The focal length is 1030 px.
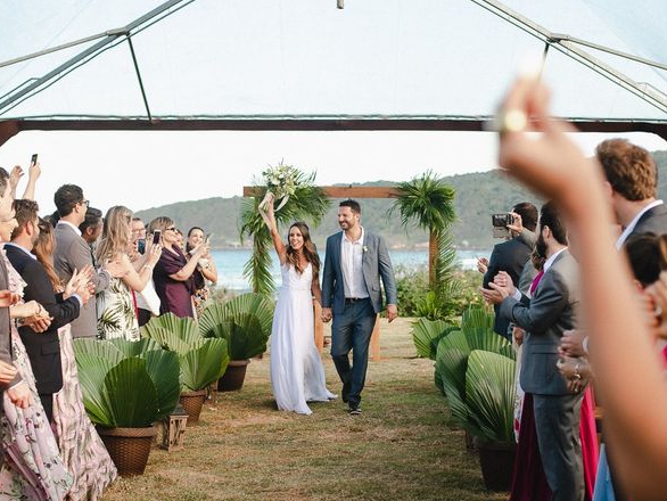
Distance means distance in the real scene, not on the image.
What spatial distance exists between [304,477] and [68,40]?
501 cm

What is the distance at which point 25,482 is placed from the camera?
5.22 m

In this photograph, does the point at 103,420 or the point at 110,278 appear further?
the point at 110,278

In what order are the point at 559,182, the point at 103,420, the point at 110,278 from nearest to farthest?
the point at 559,182
the point at 103,420
the point at 110,278

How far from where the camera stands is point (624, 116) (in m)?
10.6

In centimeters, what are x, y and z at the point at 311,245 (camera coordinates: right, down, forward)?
(-25, -6, 1141)

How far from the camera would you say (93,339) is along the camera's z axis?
7.28 m

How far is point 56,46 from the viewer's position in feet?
31.1

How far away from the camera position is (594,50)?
982cm

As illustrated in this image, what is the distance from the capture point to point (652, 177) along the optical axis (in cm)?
356

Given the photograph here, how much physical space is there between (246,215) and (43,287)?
11.8m

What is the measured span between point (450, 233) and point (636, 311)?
18.5 m

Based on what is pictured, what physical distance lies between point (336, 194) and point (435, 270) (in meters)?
3.06

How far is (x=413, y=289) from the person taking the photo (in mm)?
23620

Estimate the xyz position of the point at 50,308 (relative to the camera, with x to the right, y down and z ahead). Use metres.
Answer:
(-1.55, 0.32, 5.67)

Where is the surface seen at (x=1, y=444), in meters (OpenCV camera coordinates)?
(-1.54, 0.90, 4.78)

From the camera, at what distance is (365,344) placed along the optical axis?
420 inches

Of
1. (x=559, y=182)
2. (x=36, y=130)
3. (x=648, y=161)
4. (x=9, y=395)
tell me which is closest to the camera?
(x=559, y=182)

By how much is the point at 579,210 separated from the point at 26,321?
4919 millimetres

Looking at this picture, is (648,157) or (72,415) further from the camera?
(72,415)

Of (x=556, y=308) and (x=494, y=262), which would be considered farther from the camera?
(x=494, y=262)

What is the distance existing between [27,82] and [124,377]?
4268 millimetres

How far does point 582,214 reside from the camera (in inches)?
37.9
